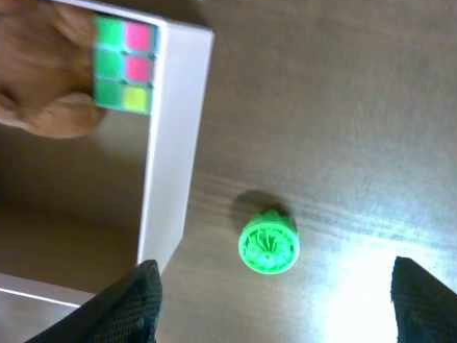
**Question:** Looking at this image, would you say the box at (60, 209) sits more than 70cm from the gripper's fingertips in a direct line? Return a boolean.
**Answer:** False

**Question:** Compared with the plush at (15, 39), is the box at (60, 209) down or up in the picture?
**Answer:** down

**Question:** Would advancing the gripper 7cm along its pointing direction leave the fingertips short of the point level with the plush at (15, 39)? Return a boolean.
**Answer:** True

